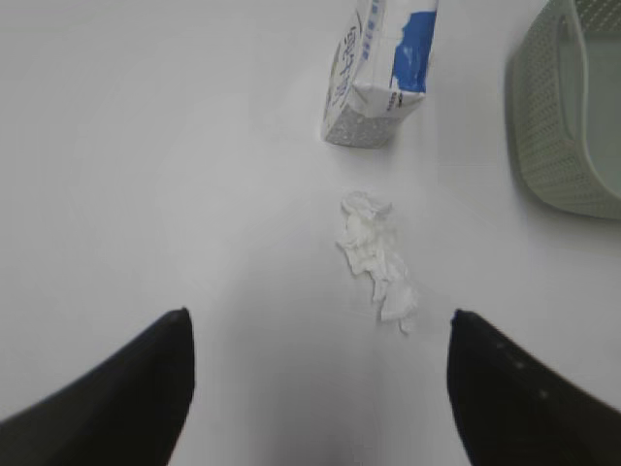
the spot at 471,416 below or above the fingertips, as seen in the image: Below
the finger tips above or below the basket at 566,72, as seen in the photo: Below
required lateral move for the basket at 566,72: Right
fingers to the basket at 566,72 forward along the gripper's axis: 6.8in
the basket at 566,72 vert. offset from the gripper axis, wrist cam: Up: 2.2in
